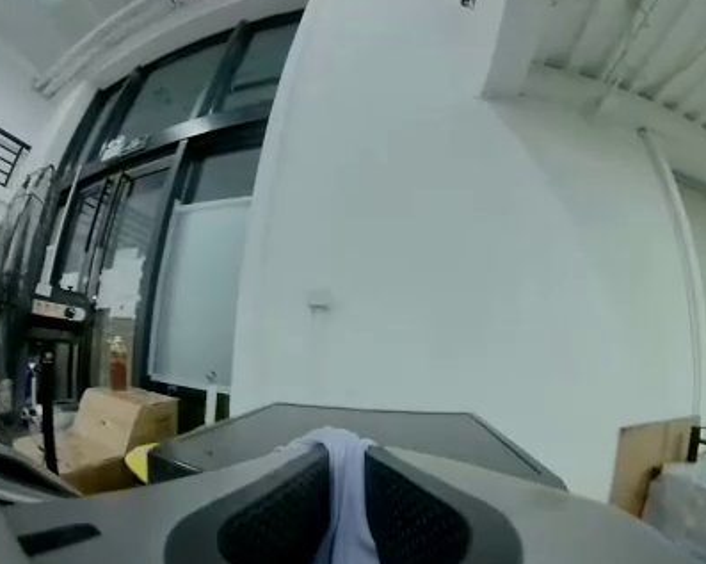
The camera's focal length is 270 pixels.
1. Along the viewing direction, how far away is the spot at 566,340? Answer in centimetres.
Estimated at 91 cm.
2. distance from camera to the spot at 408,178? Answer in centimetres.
I'd estimate 120 cm.
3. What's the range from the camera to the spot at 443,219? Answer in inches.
I'd say 44 in.
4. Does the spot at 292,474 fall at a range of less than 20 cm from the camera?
Yes
